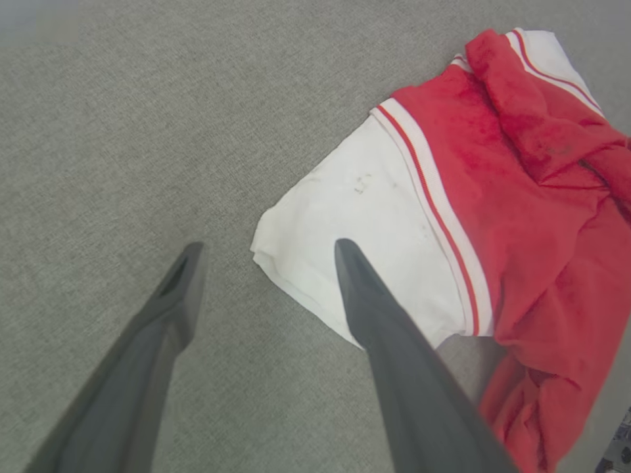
Question: Compare the point at [323, 157] with the point at [271, 445]: which one is closer to the camera?
Answer: point at [271, 445]

Question: Tell me the distance between the camera and the point at [64, 99]. Measure in centimeters. Just the number.
Answer: 17

Question: I'd like the distance from the camera to the point at [130, 125]. Measure in centimeters. Just the number.
Answer: 18

Question: distance from camera to the point at [614, 177]? Measure in centimeters. Just the number.
Answer: 22

Question: Work out which of the point at [503, 96] and the point at [480, 25] is closer to the camera.
Answer: point at [503, 96]

Question: Taking depth into account, what's the distance between the point at [480, 25] and the point at [64, 99]? Measure in centimeters. Just the number.
Answer: 32

